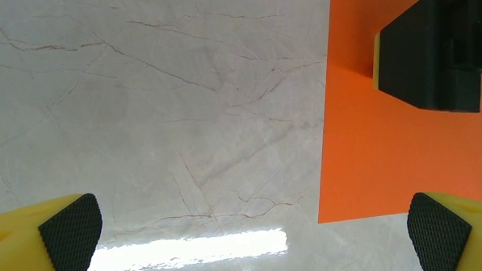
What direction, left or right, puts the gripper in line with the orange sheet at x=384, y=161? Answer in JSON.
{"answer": "right"}
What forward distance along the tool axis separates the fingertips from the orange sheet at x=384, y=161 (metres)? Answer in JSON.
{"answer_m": 0.113}
